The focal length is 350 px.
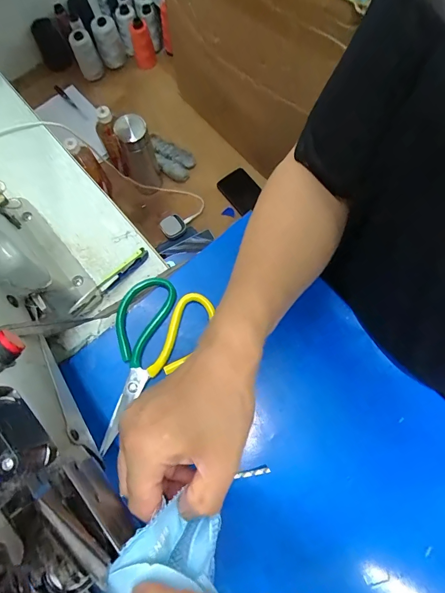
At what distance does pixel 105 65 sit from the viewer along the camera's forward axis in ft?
3.322

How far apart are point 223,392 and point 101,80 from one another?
111.4 cm

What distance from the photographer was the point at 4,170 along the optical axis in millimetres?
522

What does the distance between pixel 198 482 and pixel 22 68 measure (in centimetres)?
116.0

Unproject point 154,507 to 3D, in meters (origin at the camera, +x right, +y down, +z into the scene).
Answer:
(-0.044, 0.135, 0.222)

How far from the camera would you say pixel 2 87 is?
507 mm

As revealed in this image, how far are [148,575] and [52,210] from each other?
1.417 ft

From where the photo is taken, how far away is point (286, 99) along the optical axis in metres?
0.638

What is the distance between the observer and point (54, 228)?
46.6 cm

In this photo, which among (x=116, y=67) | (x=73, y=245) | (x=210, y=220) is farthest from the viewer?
(x=116, y=67)

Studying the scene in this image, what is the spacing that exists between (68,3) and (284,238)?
94.2 centimetres

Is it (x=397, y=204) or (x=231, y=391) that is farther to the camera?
(x=397, y=204)

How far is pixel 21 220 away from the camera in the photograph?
17.96 inches

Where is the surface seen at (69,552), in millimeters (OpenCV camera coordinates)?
(-83, 140, 187)

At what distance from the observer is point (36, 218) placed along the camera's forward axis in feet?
1.527

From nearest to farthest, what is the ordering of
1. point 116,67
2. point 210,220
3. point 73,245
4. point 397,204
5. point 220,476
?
1. point 220,476
2. point 397,204
3. point 73,245
4. point 210,220
5. point 116,67

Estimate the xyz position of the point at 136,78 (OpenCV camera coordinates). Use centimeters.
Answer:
(-25.3, -63.8, 106.0)

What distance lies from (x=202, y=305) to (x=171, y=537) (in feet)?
0.758

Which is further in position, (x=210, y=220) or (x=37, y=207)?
(x=210, y=220)

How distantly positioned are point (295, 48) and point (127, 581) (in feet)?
2.323

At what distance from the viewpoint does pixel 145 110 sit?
111.8 cm

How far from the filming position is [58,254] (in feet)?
1.466

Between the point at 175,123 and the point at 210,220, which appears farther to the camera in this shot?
the point at 175,123
